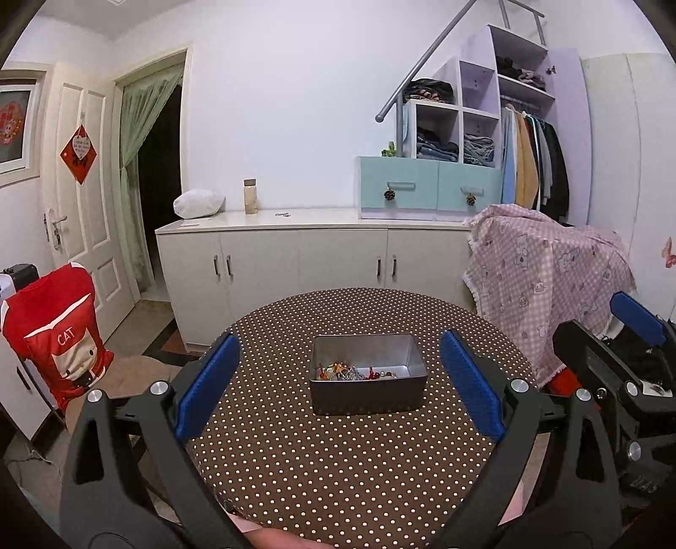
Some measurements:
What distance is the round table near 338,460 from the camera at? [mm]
228
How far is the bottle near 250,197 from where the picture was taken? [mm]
1370
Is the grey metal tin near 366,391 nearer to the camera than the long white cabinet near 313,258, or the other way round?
grey metal tin
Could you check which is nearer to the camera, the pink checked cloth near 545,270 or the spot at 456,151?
pink checked cloth near 545,270
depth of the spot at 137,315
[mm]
1634
